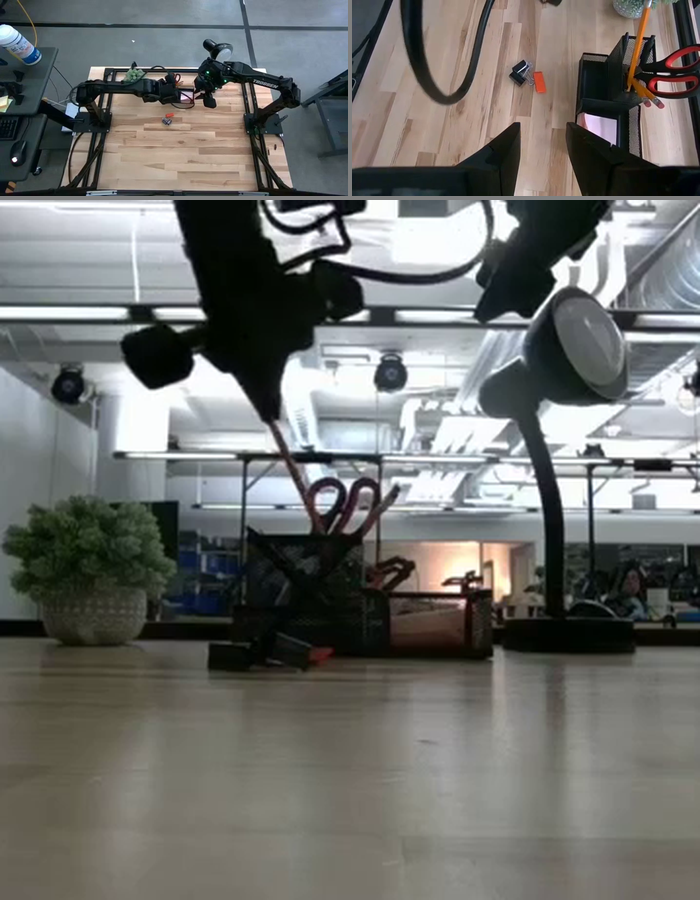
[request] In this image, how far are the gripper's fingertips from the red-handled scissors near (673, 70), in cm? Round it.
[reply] 24 centimeters.
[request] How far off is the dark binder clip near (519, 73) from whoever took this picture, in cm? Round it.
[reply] 38 centimeters.
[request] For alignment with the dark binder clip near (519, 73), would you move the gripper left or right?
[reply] Left.
